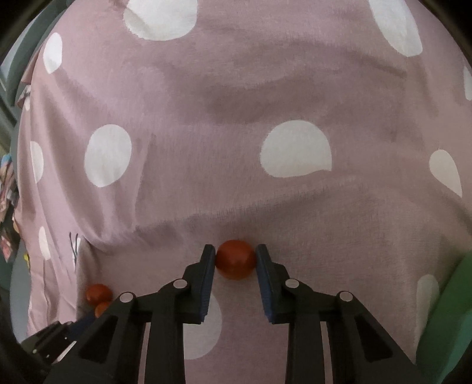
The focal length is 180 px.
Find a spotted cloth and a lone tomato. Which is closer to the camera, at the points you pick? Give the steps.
Spotted cloth: at (236, 118), depth ≈ 15.1 cm
Lone tomato: at (235, 262), depth ≈ 11.2 cm
Depths: 11.2 < 15.1
Closer: lone tomato
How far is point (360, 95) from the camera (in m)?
0.110
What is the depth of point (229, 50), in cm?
10.0
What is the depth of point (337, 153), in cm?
14.7
